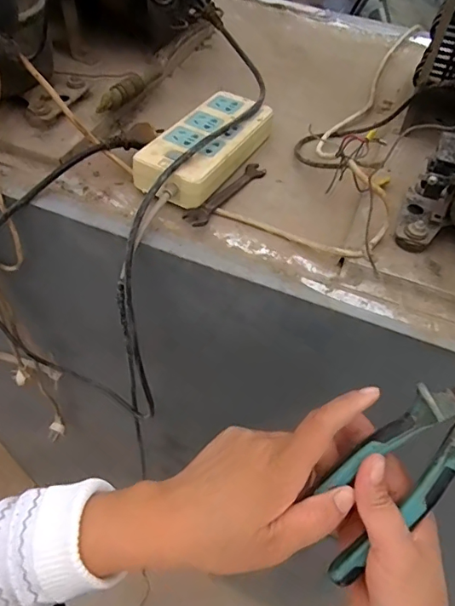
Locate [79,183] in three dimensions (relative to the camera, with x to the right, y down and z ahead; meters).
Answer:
(-0.155, -0.125, 0.498)

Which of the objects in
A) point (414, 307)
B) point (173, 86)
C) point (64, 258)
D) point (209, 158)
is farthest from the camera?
point (173, 86)

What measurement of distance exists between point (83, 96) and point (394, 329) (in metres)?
0.45

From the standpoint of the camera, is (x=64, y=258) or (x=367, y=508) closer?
(x=367, y=508)

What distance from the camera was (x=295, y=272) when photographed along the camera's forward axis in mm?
437

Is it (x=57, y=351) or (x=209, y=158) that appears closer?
(x=209, y=158)

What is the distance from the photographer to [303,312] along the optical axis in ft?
1.42

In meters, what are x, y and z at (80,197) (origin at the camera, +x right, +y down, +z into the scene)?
(-0.149, -0.107, 0.484)

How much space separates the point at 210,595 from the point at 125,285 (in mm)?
1669

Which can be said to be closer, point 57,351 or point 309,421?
point 309,421

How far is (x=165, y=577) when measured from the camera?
5.657ft

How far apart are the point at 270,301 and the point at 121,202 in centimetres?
18.2

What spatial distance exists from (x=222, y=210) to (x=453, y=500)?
64.0cm

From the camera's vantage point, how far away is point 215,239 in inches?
18.02

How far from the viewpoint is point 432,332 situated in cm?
40.5

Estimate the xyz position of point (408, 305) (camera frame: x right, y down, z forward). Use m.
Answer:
(0.159, 0.002, 0.419)

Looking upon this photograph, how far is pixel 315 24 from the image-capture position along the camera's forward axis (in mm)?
795

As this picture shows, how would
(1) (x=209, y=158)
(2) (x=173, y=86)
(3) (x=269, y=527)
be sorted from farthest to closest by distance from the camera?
(2) (x=173, y=86), (1) (x=209, y=158), (3) (x=269, y=527)

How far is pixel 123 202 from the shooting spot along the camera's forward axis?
1.581ft

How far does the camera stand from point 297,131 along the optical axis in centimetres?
58.2

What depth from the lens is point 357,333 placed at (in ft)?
1.39

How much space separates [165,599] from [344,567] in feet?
5.67

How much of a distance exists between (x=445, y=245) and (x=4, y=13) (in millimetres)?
441
